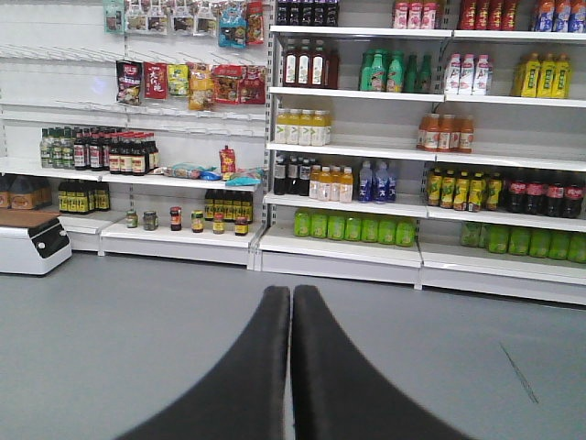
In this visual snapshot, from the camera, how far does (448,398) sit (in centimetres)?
157.3

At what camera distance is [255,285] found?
2351 millimetres

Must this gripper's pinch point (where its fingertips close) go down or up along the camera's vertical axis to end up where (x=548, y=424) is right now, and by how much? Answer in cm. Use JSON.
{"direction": "down", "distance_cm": 66.9}

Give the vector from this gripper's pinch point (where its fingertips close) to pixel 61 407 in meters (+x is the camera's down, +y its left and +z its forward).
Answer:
(0.597, 0.715, 1.316)

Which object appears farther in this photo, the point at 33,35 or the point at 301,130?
the point at 33,35

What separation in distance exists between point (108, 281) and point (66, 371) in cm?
75.0

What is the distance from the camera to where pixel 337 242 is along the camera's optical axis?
8.473ft

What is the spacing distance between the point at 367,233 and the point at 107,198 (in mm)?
1677

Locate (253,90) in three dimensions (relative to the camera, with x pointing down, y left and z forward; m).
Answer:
(-0.683, 0.219, 2.651)

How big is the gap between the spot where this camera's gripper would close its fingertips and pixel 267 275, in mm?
2390

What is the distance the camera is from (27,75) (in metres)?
2.891

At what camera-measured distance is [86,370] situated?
63.81 inches

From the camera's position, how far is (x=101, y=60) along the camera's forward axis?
2.768 metres

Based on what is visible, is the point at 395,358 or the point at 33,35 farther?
the point at 33,35

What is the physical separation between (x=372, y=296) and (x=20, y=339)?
5.075 feet

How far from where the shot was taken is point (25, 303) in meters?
2.071

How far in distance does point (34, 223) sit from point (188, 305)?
963 millimetres

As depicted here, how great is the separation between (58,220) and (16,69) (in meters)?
1.111

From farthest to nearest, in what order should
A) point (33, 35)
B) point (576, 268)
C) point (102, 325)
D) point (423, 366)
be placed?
point (33, 35)
point (576, 268)
point (102, 325)
point (423, 366)

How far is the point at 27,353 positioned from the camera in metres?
1.701

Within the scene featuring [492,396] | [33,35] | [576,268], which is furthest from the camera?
[33,35]

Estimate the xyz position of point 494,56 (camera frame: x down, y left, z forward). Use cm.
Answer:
(-78.9, -106.7, 238.7)

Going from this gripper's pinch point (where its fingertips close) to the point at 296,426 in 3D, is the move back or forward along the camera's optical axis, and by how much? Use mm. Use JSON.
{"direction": "back", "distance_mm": 17}

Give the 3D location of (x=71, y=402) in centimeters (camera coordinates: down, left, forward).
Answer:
(62.1, 69.3, 145.7)

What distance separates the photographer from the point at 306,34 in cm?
231.4

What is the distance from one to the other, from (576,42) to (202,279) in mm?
2191

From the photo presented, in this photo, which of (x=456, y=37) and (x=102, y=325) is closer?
(x=102, y=325)
